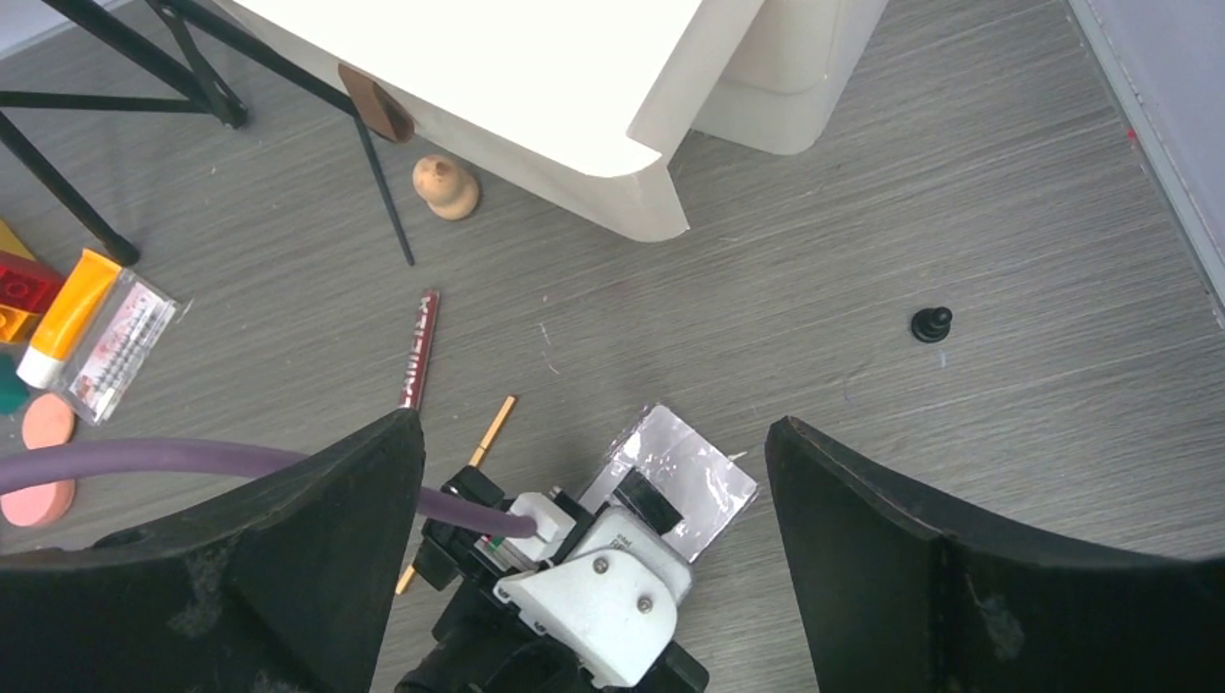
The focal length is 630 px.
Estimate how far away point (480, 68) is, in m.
0.219
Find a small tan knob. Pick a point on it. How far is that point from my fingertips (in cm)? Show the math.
Where the fingertips would meet: at (592, 430), depth ≈ 14.9 cm
Small tan knob: at (444, 184), depth ≈ 42.0 cm
Ahead = object depth − fingertip depth = 42.0 − 14.9 = 27.1 cm
Right of the fingertips ≈ -10.5 cm
Down from the fingertips ≈ -13.3 cm
Straight-line distance = √(ahead² + right² + down²) = √(27.1² + (-10.5)² + (-13.3)²) = 32.0 cm
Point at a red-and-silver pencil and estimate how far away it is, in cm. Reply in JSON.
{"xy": [426, 311], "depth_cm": 44.4}
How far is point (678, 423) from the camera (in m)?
0.398
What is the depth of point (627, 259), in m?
0.427
